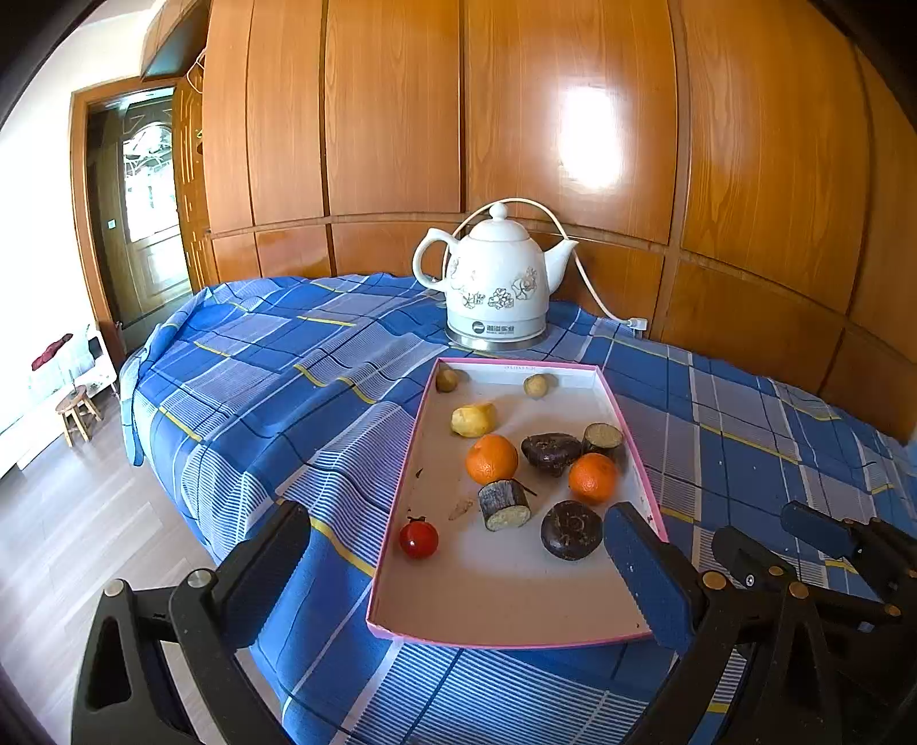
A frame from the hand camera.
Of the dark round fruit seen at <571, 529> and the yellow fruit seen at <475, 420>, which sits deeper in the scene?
the yellow fruit
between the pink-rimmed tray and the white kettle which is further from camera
the white kettle
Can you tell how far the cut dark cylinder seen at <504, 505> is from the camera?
23.0 cm
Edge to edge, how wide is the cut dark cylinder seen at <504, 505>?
3.2 cm
